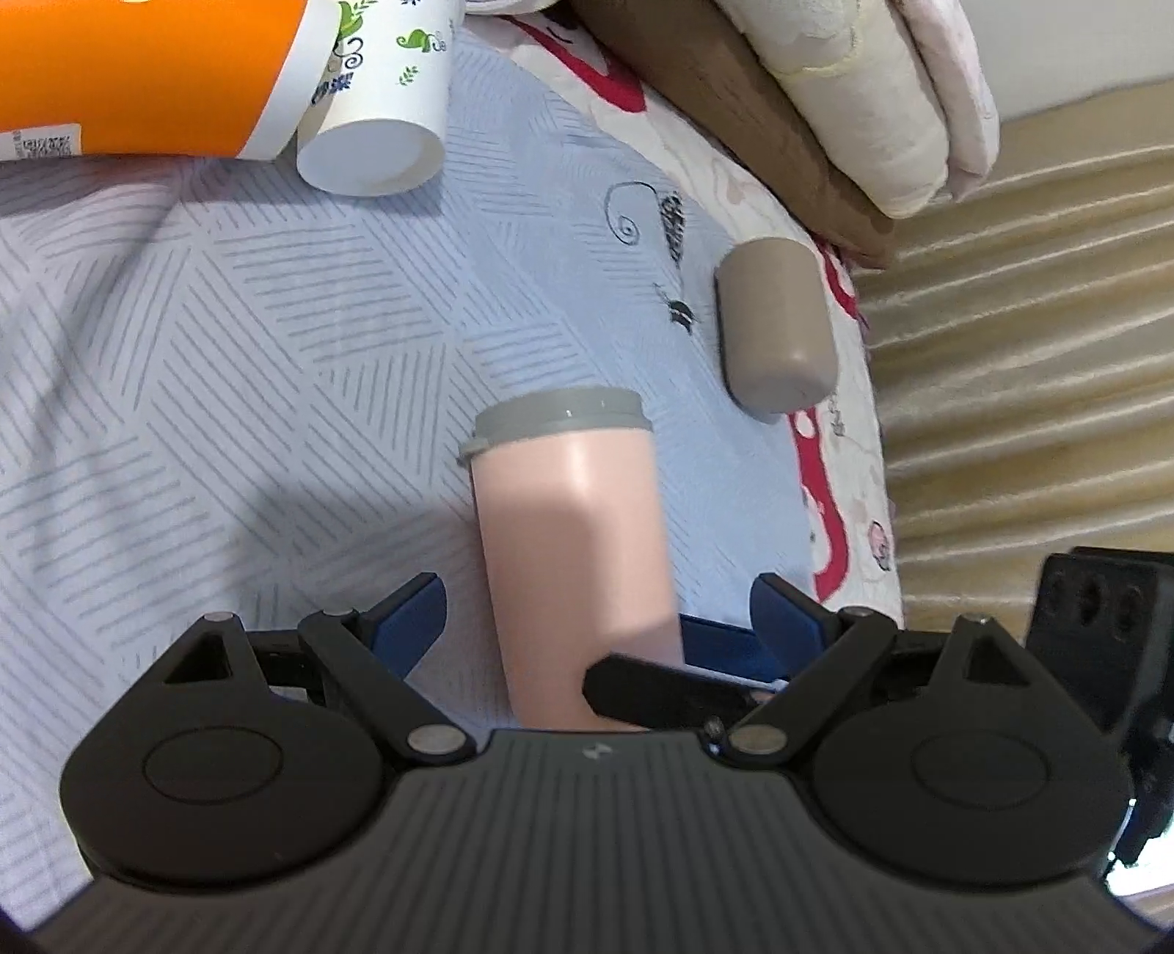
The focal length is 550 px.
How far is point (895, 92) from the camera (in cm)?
40.8
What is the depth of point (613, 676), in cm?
14.0
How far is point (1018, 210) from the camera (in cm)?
84.1
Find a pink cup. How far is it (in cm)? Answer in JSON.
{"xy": [564, 465], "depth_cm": 15.4}
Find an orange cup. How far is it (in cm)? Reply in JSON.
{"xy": [254, 78], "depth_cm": 9.8}
